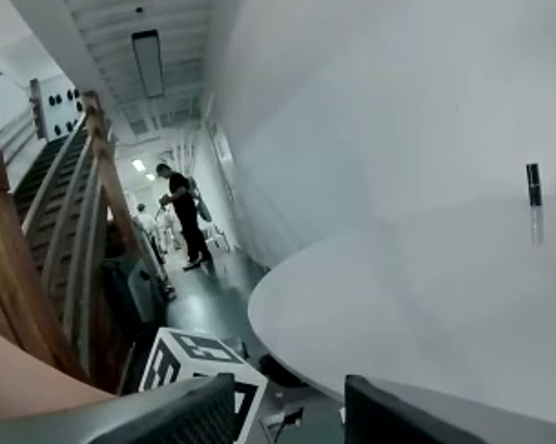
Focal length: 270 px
how far the spot at <66, 153> from the spot at <144, 51>
Report lengths in m. Round it. Leave out the unit.
1.1
Estimate the camera's range to the spot at <531, 273>. Report lengths in m. Round it. Leave out the unit.
0.2
Camera-wise, the spot at <352, 119> or the spot at <144, 51>, which is closer?
spot at <352, 119>
Which of the spot at <385, 55> and the spot at <66, 153> is the camera farther from?
spot at <66, 153>
I'd like the distance from the camera to the spot at <206, 321>. Report lengths in m. Round it. Leave out the unit.
2.2
Can you tell how far the spot at <188, 284> is from the camera in m? Round it. Leave out the unit.
3.3
what is distance between the spot at <188, 284> and the spot at <385, 55>
Report lengths in m. Round it. Leave out the unit.
3.2
